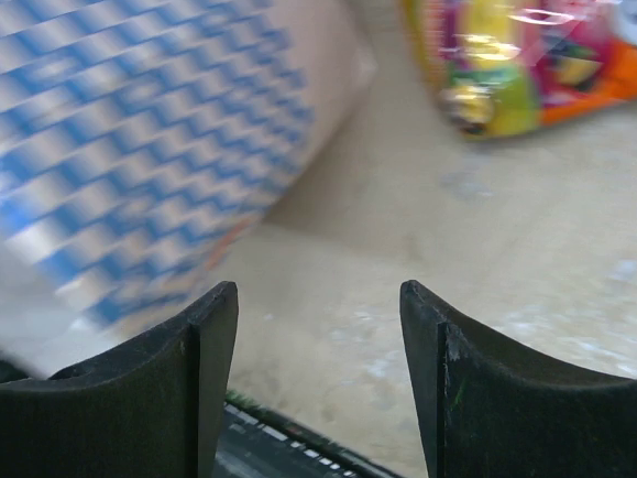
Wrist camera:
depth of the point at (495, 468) Approximately 2.8 in.
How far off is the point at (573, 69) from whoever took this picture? Roughly 9.0 in.
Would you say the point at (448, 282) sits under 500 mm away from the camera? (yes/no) yes
